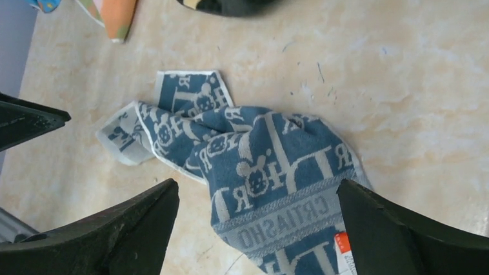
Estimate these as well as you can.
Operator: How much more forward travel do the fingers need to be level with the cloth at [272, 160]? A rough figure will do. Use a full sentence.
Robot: The cloth at [272, 160] lies ahead of the gripper tips, along the gripper axis, by 8 cm.
